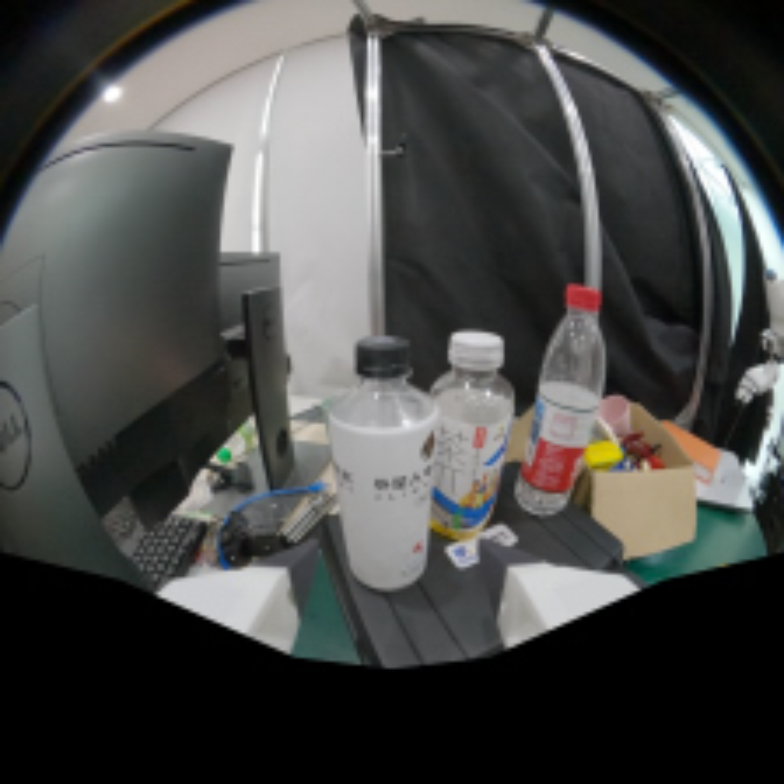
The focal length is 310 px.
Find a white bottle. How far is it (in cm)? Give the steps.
Pixel: (383, 481)
Edges: (334, 463), (432, 463)
Size in the image = 432 - 334 = 98 px
Actual size: about 5.5 cm
Distance from the camera = focal length * actual size / size in the image = 310 * 5.5 / 98 = 17.4 cm
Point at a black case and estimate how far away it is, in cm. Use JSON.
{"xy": [439, 614], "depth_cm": 18.4}
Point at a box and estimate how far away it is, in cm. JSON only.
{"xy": [642, 495], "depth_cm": 29.3}
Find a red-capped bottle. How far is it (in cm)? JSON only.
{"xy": [565, 421], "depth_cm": 22.7}
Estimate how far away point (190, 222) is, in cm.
22.1
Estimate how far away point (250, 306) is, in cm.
36.3
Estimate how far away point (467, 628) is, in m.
0.169
